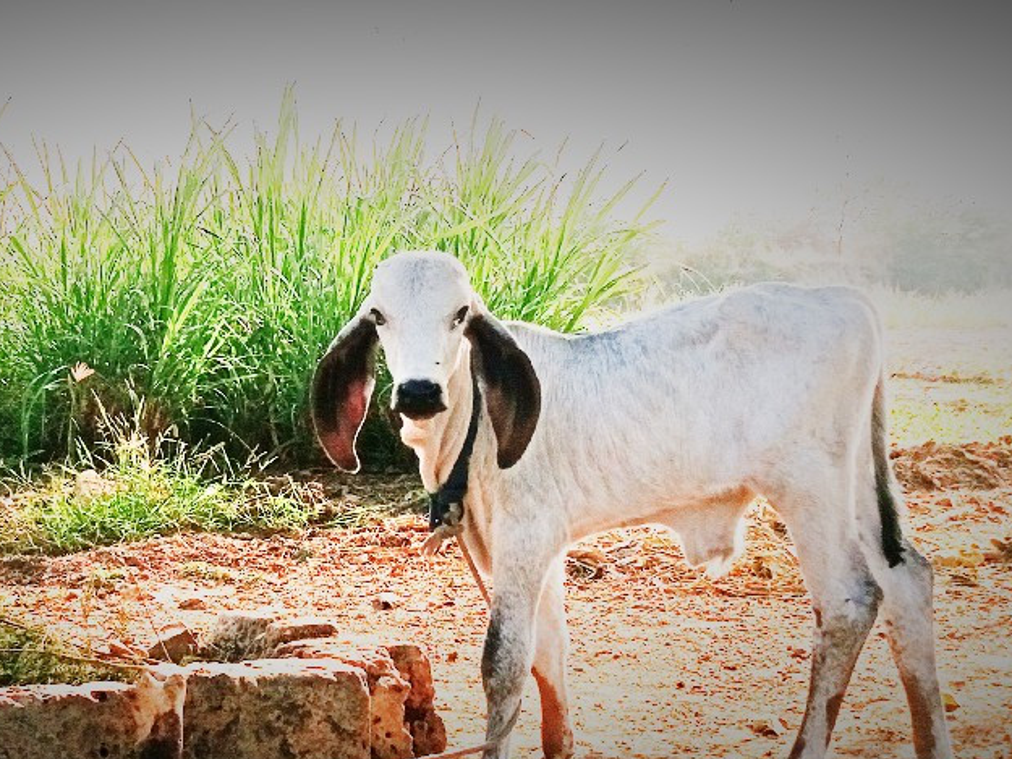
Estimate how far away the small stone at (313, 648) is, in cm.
278.9
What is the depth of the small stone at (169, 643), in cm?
298.8
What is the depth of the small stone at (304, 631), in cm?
290.4
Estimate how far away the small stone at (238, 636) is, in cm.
300.8
